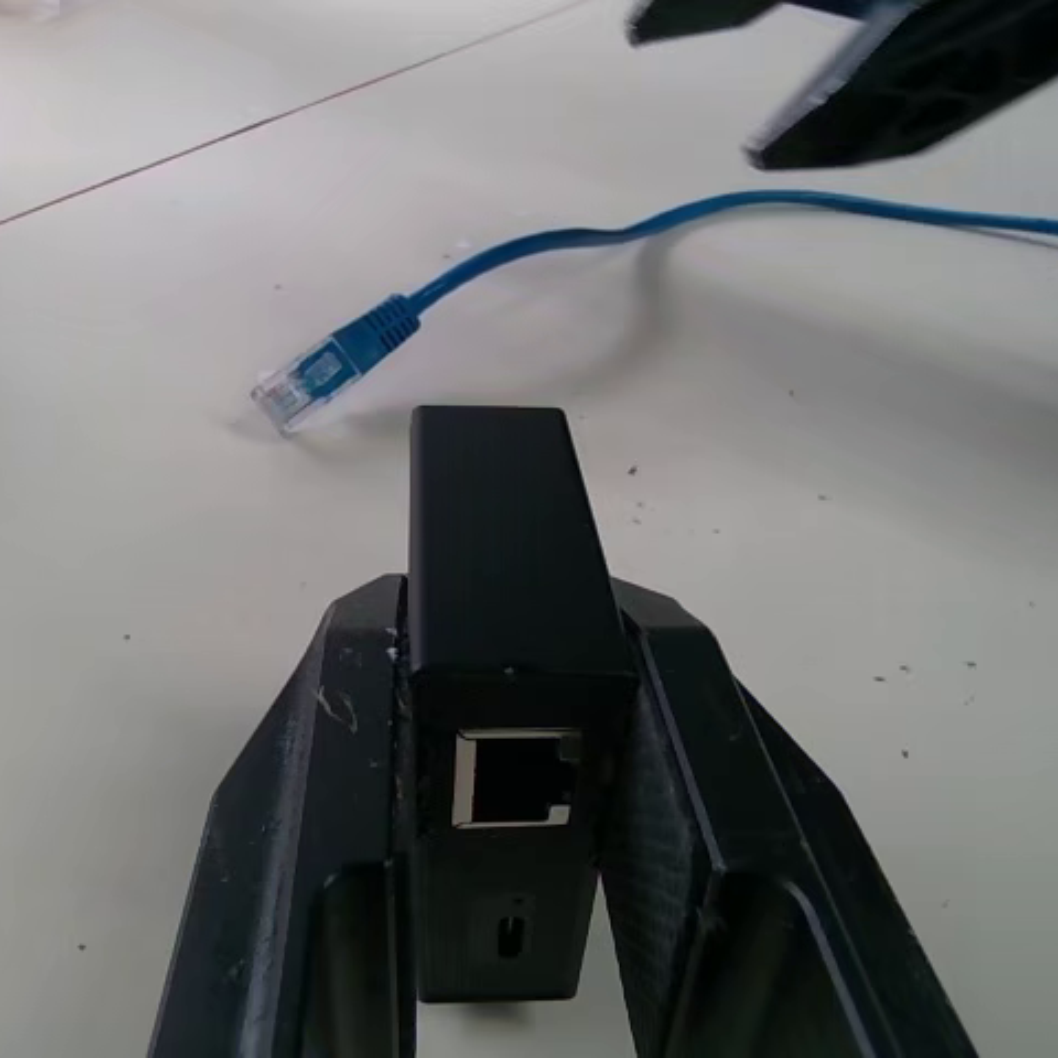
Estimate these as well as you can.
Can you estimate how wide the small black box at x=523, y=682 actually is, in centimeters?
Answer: 1.8 centimeters.
